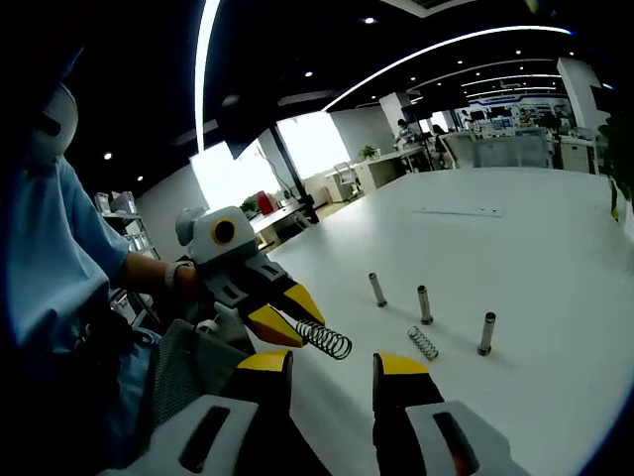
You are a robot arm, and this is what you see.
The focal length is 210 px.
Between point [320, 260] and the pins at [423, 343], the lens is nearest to the pins at [423, 343].
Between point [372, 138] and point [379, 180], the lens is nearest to point [379, 180].
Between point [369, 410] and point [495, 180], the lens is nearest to point [369, 410].
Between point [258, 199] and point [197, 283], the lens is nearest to point [197, 283].
